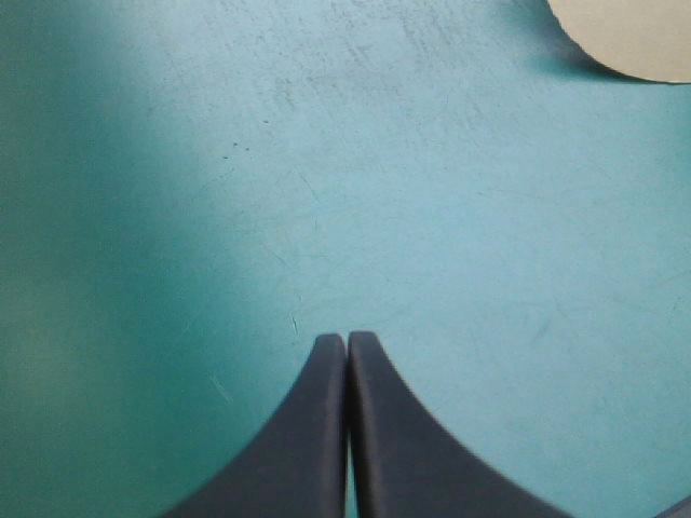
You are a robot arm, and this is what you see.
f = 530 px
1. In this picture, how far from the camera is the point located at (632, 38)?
Approx. 41.4 cm.
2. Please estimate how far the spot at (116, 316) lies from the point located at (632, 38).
Approx. 42.3 cm.
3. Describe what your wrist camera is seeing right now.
The view is mostly a worn, teal-coloured flat surface, with darker green shading on the left. A tan object with a curved edge is partly visible in the top right corner. Two dark, pointed gripper fingers meet at the bottom centre.
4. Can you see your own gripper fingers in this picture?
Yes, at the bottom.
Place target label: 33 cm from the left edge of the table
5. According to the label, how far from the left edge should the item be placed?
It should be placed 33 cm from the left edge.
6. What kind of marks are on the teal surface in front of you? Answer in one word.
Scratches
